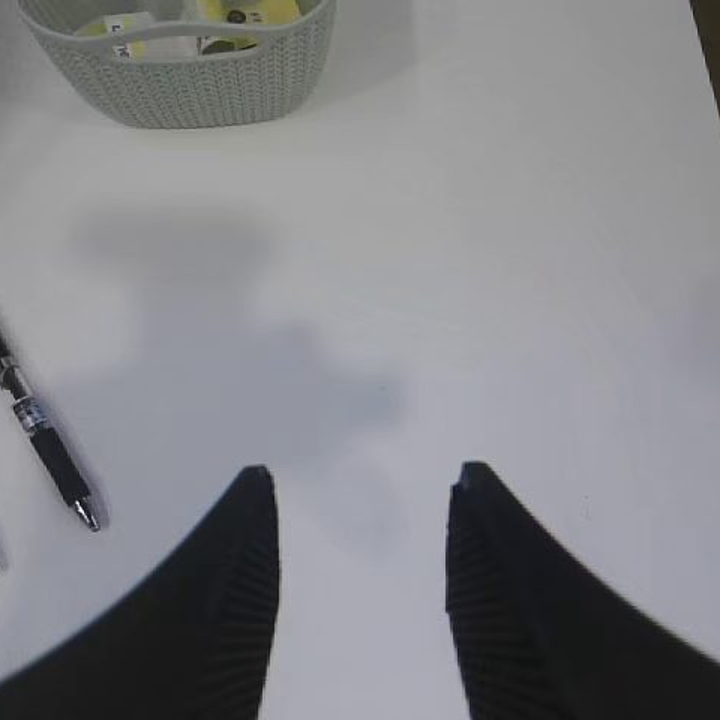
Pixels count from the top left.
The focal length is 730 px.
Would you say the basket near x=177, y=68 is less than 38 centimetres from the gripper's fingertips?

yes

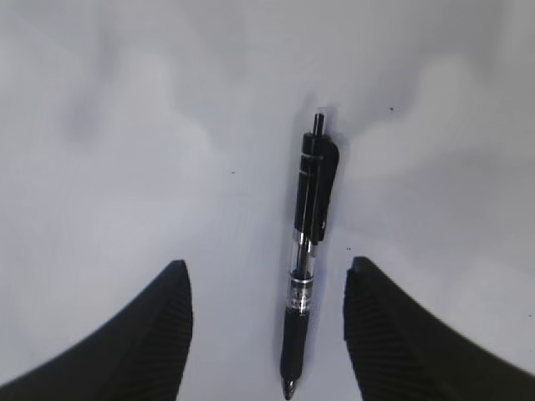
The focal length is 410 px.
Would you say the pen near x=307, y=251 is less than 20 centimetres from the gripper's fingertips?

yes

